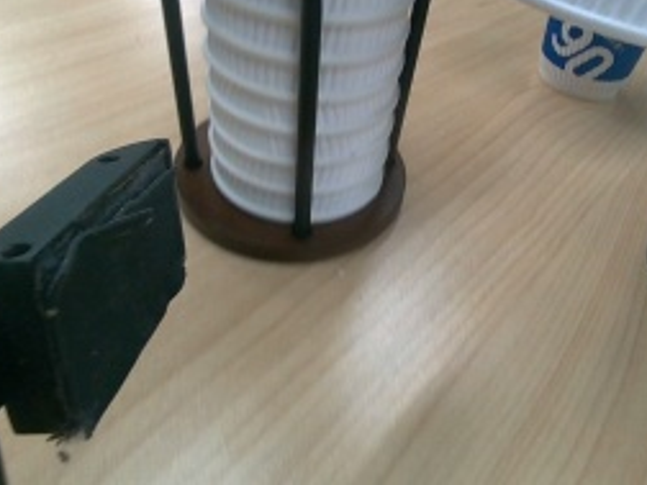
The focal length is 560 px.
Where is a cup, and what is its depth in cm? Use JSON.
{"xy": [589, 62], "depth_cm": 35.5}
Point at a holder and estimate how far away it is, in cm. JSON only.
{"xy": [268, 239], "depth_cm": 22.6}
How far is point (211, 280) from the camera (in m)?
0.22
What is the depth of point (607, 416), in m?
0.20
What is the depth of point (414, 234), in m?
0.25
